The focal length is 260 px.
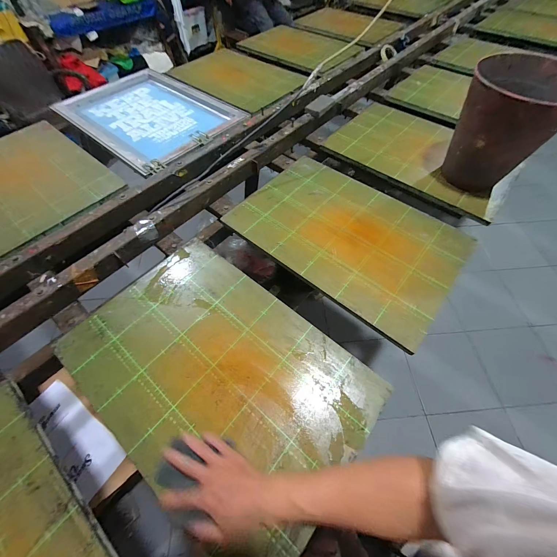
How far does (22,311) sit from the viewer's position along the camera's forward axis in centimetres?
56.0

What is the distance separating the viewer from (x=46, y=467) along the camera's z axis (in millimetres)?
431

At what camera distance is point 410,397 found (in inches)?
53.56

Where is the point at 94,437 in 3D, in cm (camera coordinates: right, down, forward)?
(-70.5, 61.0, 100.1)

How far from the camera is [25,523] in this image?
397 mm

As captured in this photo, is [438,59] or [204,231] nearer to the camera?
[204,231]

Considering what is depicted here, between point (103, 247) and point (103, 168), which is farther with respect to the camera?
point (103, 168)

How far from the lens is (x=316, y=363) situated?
53.2 cm

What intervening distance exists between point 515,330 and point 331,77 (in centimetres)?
181.0

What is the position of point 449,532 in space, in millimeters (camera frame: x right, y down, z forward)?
(171, 254, 261)

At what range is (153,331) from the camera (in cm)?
56.2

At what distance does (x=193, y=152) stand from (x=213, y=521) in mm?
943

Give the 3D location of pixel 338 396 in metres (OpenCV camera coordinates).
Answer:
(0.115, 0.226, 0.502)

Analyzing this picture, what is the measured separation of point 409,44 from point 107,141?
1496 millimetres

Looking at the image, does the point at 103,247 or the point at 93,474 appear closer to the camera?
the point at 103,247

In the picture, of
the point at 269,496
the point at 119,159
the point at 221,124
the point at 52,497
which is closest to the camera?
the point at 269,496

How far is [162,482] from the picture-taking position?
0.41m

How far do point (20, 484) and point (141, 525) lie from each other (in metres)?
0.95

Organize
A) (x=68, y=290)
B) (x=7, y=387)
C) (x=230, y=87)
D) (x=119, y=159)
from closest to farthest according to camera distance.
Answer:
(x=7, y=387) < (x=68, y=290) < (x=119, y=159) < (x=230, y=87)

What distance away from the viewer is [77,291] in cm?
60.8

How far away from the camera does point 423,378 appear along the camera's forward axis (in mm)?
1341

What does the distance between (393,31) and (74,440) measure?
2467 mm

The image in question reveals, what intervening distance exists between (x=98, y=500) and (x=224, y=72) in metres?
1.89
